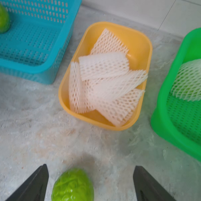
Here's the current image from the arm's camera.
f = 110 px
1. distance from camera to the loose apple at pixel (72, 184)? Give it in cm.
~17.3 cm.
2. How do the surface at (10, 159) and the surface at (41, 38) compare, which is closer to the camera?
The surface at (10, 159).
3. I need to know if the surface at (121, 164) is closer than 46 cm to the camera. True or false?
True.
